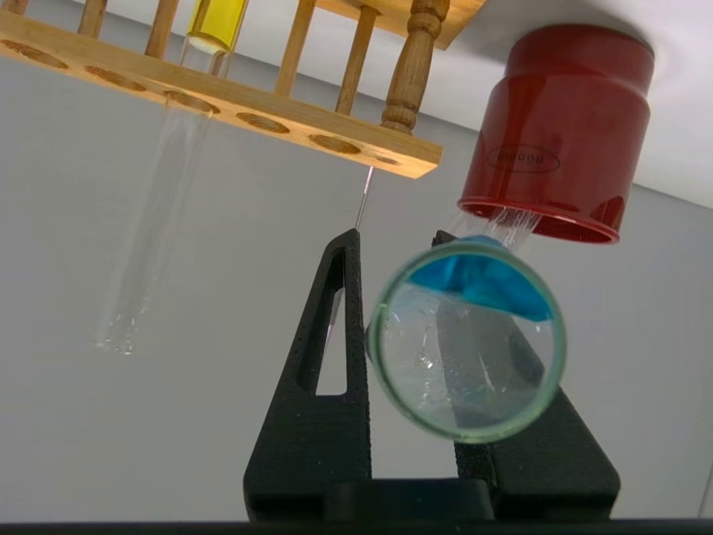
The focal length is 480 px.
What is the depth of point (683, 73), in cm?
23.8
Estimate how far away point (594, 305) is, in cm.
45.2
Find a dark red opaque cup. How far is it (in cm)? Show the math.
Position in the image: (553, 164)
Edges: (487, 107), (639, 150)
Size in the image = sqrt((639 - 487)**2 + (150 - 107)**2) = 158 px
Actual size ~ 7.4 cm
Distance = focal length * actual size / size in the image = 480 * 7.4 / 158 = 22.5 cm
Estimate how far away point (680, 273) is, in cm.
46.4
